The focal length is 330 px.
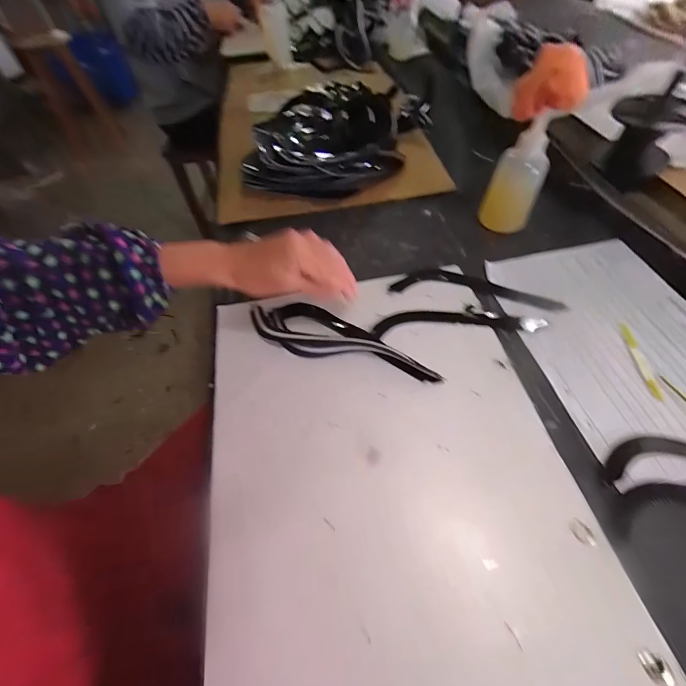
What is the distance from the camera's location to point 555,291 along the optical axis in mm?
406

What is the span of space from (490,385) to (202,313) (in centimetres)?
135.9

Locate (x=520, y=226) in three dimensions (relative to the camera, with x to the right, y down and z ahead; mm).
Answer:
(252, -165, 470)

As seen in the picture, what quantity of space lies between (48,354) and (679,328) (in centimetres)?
66.7

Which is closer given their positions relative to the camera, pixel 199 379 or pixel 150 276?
pixel 150 276

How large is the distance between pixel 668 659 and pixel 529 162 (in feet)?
1.564

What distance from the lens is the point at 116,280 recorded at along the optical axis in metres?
0.301

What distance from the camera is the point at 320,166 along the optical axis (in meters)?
0.494

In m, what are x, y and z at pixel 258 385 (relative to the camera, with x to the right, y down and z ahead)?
(-0.092, 0.047, 0.360)

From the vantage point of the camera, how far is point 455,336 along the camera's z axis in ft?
1.254

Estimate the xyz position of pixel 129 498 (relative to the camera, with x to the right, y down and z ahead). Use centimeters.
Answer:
(-29.0, 21.0, 45.0)

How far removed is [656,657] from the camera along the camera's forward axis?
0.224 m

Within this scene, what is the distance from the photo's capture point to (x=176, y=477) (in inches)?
18.52

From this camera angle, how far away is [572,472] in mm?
296

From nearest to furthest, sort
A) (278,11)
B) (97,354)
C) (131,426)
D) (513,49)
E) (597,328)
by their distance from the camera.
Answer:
(597,328) < (513,49) < (278,11) < (131,426) < (97,354)

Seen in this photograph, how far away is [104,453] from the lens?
1181mm

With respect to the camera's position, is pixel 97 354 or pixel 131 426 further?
pixel 97 354

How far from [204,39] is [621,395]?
1477 mm

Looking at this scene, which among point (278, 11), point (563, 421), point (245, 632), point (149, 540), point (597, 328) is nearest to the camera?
point (245, 632)

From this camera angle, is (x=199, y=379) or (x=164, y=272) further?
(x=199, y=379)

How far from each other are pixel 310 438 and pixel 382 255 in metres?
0.270

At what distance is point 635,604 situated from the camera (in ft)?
0.795

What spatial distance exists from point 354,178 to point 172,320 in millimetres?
1259
